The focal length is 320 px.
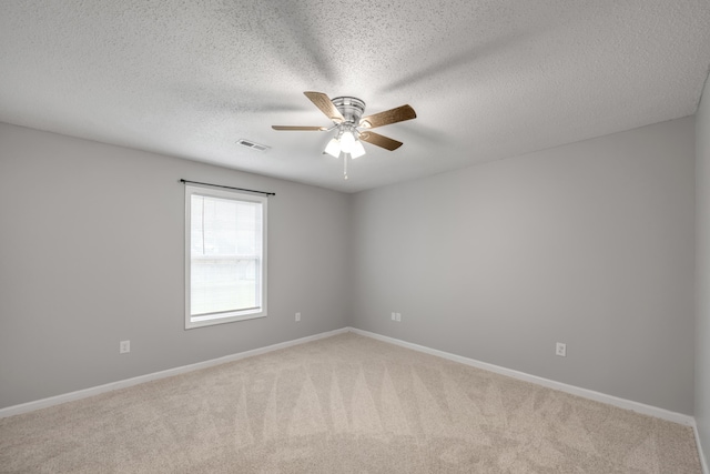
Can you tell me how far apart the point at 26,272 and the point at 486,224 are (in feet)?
14.7

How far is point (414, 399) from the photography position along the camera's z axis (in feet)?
9.60

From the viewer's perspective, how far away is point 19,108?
2.41 meters

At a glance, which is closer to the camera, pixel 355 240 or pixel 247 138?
pixel 247 138

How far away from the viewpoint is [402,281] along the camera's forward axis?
4684 millimetres

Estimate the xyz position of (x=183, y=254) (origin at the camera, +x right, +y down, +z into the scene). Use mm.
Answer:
(-1935, 200, 3664)

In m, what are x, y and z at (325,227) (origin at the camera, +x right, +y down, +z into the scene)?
(-0.47, -0.16, 5.14)

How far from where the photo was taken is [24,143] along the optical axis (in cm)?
276

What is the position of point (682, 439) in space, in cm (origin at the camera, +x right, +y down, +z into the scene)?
(234, 144, 231)

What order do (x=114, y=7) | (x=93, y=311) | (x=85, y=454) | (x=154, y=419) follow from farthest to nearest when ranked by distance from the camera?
(x=93, y=311) > (x=154, y=419) > (x=85, y=454) > (x=114, y=7)

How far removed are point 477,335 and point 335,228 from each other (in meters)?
2.64

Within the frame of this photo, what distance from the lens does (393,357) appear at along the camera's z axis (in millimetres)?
4062

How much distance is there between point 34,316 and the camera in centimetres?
278

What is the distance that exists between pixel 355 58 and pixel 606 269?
2.82m

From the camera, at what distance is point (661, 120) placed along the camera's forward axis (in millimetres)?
2611

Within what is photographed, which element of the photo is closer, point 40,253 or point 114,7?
point 114,7

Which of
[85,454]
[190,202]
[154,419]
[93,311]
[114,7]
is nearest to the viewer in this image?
[114,7]

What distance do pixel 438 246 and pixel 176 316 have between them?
127 inches

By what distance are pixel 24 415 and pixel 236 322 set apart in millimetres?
1909

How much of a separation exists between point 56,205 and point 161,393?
1.95 metres

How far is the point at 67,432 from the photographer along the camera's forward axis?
2.39m

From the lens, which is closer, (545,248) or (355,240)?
(545,248)

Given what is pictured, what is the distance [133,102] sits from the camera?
2326 mm
